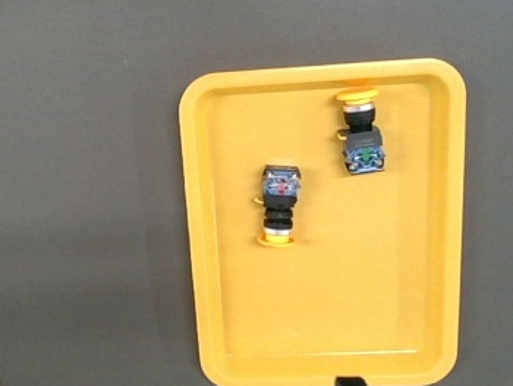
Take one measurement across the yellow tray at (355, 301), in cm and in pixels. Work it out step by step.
Physical span ≈ 26.5 cm
Edges: (189, 228), (460, 221)
Apparent span = √((460 − 189)² + (228 − 221)²) = 271 px
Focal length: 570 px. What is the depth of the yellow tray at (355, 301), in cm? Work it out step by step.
Depth = focal length × physical span / apparent span = 570 × 26.5 / 271 = 55.7 cm
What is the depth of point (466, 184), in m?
0.564
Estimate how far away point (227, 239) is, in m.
0.597
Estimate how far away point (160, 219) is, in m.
0.601
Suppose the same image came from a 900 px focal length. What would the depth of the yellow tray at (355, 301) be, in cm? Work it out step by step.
Depth = focal length × physical span / apparent span = 900 × 26.5 / 271 = 88.0 cm
